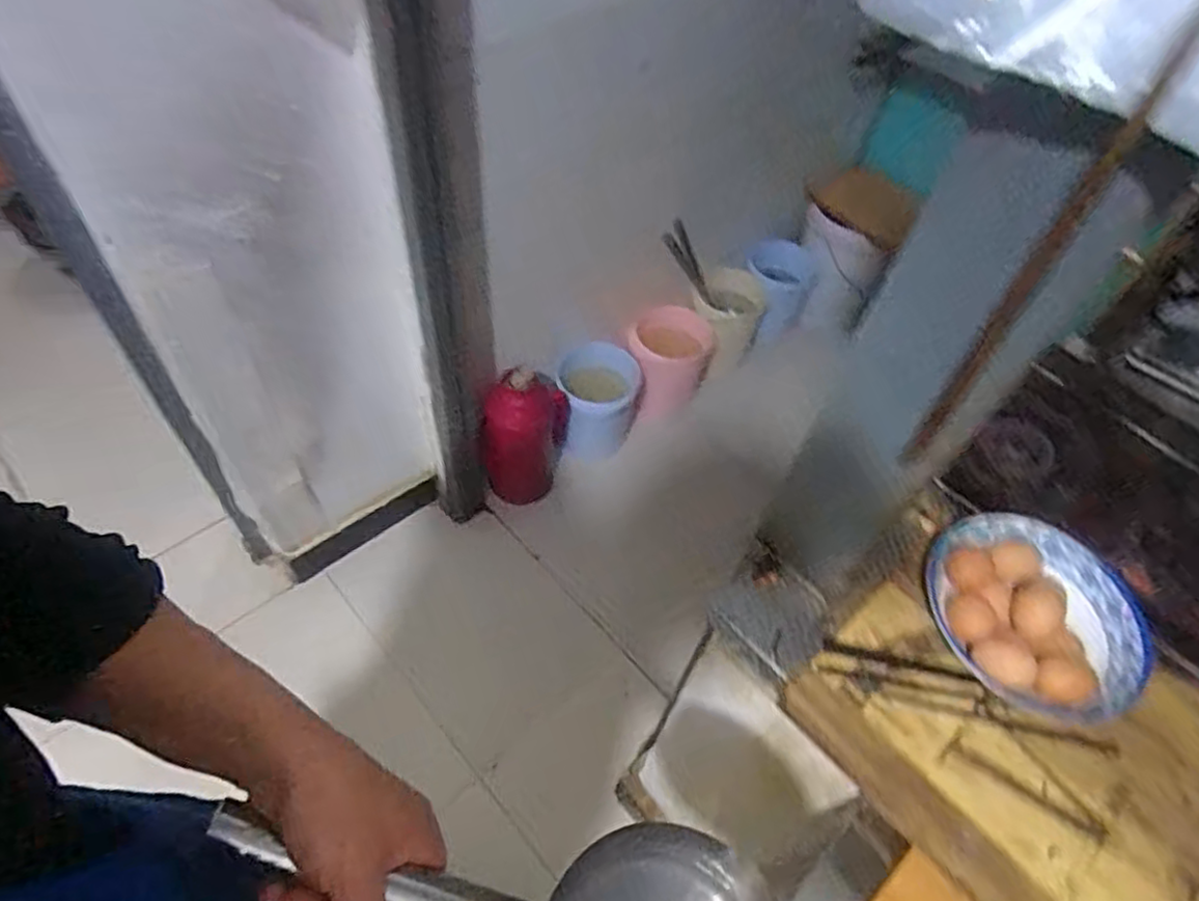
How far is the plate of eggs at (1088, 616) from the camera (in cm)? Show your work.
Opposite edges: (932, 619), (1146, 619)
Real span ≈ 20.9 cm
Apparent span = 1146 − 932 = 214 px
Focal length ≈ 690 px
Depth = focal length × real span / apparent span = 690 × 20.9 / 214 = 67.4 cm
